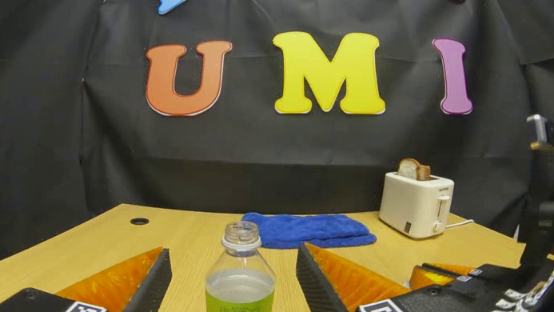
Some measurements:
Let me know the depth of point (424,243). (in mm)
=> 491 mm
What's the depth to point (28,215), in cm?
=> 51.1 cm
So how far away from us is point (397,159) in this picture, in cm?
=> 72.7 cm
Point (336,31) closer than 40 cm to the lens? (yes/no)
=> No
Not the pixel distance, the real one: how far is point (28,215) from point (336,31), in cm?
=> 122.8 cm
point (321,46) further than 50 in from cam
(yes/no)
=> No
